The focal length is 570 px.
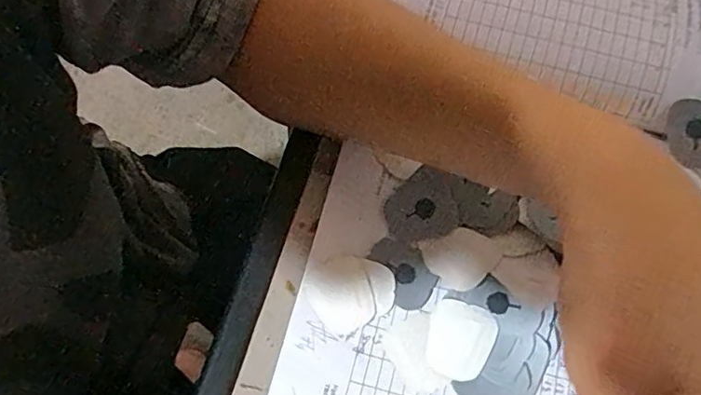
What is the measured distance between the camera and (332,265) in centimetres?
30.5

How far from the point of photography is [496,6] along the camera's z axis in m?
0.334

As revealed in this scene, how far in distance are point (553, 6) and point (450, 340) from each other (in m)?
0.203

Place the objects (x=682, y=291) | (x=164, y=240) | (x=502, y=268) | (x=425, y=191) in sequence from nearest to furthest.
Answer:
(x=682, y=291)
(x=502, y=268)
(x=425, y=191)
(x=164, y=240)

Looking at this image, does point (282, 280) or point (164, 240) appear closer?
point (282, 280)

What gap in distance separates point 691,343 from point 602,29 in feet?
0.696

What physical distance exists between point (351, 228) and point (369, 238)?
0.45 inches

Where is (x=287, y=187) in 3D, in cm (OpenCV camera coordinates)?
(-3.8, -0.6, 34.3)

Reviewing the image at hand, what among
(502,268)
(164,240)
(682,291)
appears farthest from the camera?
(164,240)

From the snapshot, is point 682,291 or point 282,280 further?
point 282,280

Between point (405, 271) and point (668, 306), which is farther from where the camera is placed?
point (405, 271)

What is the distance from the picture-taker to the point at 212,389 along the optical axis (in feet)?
0.964

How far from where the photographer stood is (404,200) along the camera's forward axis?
319 mm

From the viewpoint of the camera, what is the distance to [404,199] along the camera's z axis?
319 mm

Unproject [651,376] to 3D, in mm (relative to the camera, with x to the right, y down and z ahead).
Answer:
(98, 58, 184)

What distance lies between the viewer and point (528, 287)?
28.0cm

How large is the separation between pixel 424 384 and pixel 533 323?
0.064m

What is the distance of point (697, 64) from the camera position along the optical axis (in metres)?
0.320

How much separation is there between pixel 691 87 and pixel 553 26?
8.3 cm

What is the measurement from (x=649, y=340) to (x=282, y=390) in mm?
173

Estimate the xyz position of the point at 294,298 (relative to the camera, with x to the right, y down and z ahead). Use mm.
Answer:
(-30, 55, 306)

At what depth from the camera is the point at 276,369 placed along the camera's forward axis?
28.7cm

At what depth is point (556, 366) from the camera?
292 mm
